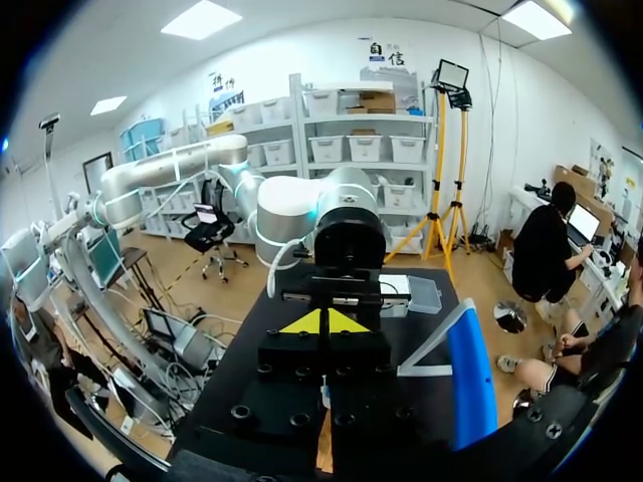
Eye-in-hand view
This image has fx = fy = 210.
The physical width of the white box at 327,148 comes out to 0.25 m.
